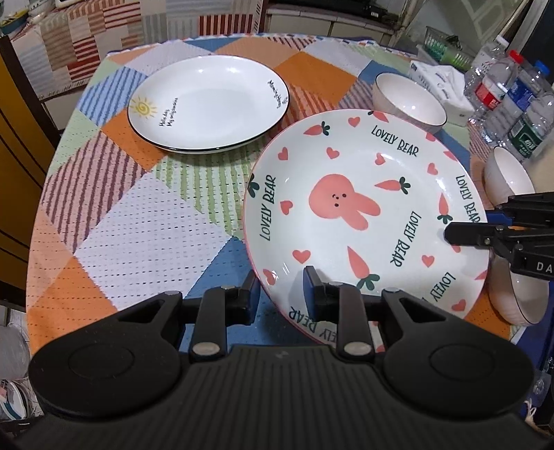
Say the depth of the spot at pixel column 271, row 280. Report lengths in mm.
152
Do you think the spot at pixel column 255, row 10 or the spot at pixel column 296, row 172 is closer to the camera?
spot at pixel column 296, row 172
how far away is the spot at pixel column 264, row 194 from the camera in this shot
Report lengths in mm.
187
What's the depth of the spot at pixel column 350, row 306 in this frame? Report lengths in mm.
82
For this image, determine the depth of the spot at pixel column 349, row 268. Report lengths in mm.
185
Using depth, how far is the spot at pixel column 349, row 268 from the spot at pixel column 271, row 280? Report lengths in mm.
65
